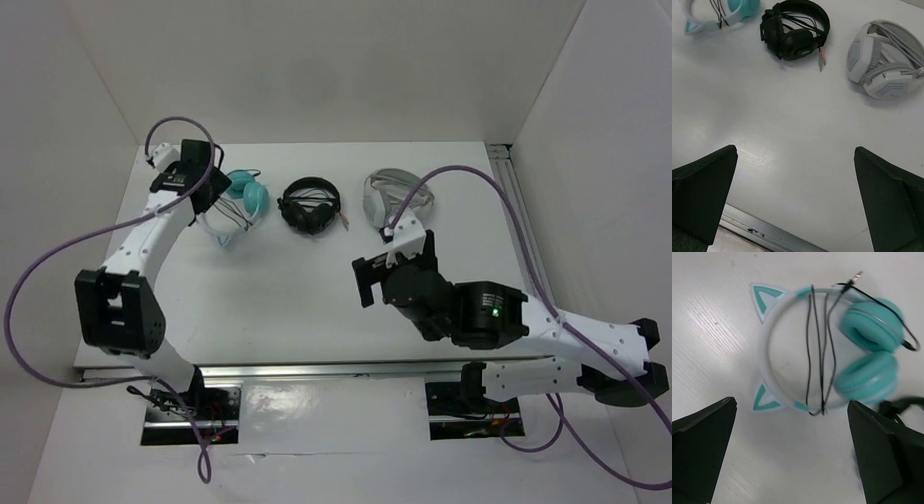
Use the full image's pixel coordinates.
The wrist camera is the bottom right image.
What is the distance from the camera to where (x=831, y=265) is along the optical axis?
0.309 meters

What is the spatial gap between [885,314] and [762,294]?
0.165 m

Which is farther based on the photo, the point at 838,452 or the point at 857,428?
the point at 838,452

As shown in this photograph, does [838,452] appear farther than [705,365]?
Yes

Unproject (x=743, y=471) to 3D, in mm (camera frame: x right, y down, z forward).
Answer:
(-81, 140, 307)

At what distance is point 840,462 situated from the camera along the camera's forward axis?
0.345m

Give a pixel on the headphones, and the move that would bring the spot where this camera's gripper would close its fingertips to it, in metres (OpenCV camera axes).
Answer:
(766,352), offset (-0.039, -0.055, 0.148)

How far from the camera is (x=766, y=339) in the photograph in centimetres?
29.5

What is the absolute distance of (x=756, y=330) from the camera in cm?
29.2

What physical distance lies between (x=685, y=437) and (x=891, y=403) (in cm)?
30.8

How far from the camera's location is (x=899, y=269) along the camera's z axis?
1.104 ft

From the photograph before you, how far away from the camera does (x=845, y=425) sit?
34.1 cm

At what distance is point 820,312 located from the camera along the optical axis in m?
0.312

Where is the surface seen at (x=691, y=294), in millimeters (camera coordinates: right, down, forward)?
(-138, -109, 267)

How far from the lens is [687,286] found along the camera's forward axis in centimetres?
26.5

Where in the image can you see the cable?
(818,346)

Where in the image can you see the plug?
[857,276]

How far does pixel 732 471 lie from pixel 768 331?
0.692 ft

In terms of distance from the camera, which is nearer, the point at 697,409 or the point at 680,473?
the point at 680,473

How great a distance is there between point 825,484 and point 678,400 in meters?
0.263
